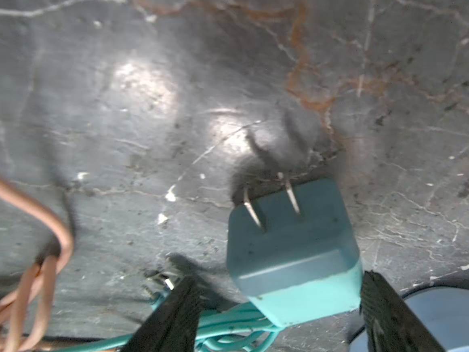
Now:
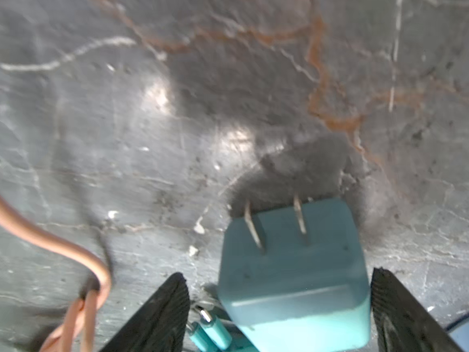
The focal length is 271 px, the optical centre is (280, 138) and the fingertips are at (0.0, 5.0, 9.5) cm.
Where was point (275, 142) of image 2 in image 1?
[252, 115]
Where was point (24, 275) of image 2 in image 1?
out of view
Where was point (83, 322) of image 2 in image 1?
[39, 289]
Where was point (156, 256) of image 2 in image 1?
[124, 222]
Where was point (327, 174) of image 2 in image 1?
[297, 151]
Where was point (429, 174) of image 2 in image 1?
[386, 158]
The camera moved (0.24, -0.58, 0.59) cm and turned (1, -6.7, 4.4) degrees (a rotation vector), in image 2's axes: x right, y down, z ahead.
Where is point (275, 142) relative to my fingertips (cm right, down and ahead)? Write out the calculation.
Same point in image 1: (252, 115)
Lens distortion: small
Corrected for the turn = (252, 115) rotated by (-1, 6.7, -4.4) degrees = (282, 121)
Disparity in y = 121 - 142 = -21 px
Pixels from centre = 121 - 138 = -17 px
Depth = (focal length * move down - pixels from centre * move ahead) / disparity = (271 * (-0.58) - (-17) * 0.59) / (-21) = (-157.18 - (-10.03)) / (-21) = -147.15 / (-21) = 7.0 cm
Right of the camera = (x - centre x) * depth / focal length = (275 - 280) * 7.0 / 271 = -0.1 cm
Down from the camera = (y - centre y) * depth / focal length = (142 - 138) * 7.0 / 271 = 0.1 cm
Offset = (right, down, depth) - fingertips = (-0.1, 0.1, 7.0) - (0.0, 5.0, 9.5) = (-0.1, -4.9, -2.5) cm
Between the fingers? no
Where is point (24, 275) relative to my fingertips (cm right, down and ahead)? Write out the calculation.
Same point in image 1: out of view, so can't triangulate
Estimated depth ≈ 10.5 cm
Right of the camera ≈ -9.9 cm
Down from the camera ≈ 5.0 cm
Offset = (right, down, depth) - fingertips = (-9.9, 5.0, 10.5) - (0.0, 5.0, 9.5) = (-9.9, 0.0, 1.0) cm
Between the fingers? no
